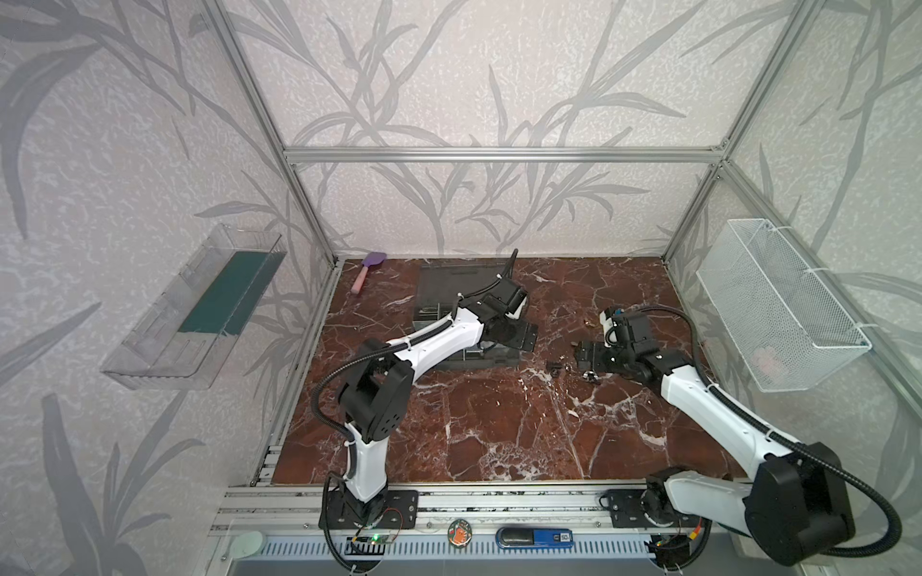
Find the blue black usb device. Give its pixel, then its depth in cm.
(511, 536), 67.3 cm
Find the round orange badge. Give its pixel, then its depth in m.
(460, 531), 0.722 m
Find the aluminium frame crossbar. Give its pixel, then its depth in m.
(685, 155), 0.965 m
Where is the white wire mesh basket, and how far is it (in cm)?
(780, 341), 78.7 cm
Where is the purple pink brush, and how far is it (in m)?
(374, 257), 1.255 m
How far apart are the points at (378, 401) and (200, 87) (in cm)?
73.9
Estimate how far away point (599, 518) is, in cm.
74.7
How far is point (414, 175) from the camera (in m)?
1.037
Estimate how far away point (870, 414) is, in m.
0.627
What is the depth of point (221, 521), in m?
0.746
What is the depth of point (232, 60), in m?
0.769
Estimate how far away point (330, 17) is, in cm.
74.8
